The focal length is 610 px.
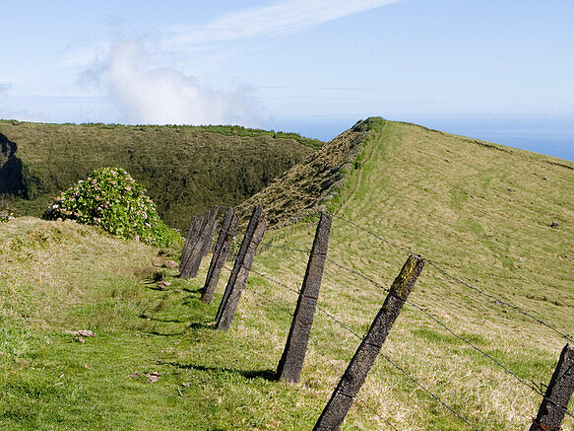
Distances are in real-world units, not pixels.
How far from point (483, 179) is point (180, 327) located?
45.8 m

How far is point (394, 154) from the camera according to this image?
191 feet

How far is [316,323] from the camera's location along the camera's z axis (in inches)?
793

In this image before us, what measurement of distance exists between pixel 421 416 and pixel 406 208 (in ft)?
117

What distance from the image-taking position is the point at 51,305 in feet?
52.6

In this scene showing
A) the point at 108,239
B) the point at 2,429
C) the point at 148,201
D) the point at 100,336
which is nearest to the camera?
the point at 2,429

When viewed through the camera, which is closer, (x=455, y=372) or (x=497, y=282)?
(x=455, y=372)

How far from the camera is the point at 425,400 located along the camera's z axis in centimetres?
1353

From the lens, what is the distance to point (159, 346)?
1389 centimetres

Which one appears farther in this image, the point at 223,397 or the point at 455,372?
the point at 455,372

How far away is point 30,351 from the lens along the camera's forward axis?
12.2 metres

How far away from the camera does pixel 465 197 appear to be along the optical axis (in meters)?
51.1

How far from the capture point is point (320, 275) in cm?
1125

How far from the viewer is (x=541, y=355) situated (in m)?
19.3

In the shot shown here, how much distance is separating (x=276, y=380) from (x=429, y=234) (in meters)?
33.3

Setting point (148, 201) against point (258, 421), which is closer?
point (258, 421)

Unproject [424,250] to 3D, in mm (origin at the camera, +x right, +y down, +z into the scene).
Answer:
(8955, 2259, 39916)

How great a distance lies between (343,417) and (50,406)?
4877 mm

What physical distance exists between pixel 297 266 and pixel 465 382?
1713cm

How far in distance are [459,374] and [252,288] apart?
881cm

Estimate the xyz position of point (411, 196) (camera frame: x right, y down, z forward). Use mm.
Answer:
(10004, -1492, 49555)

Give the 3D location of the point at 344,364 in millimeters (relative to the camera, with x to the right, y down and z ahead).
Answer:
(1392, 3643, 14945)

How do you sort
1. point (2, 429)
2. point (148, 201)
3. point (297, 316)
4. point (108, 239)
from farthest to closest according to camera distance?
point (148, 201) → point (108, 239) → point (297, 316) → point (2, 429)
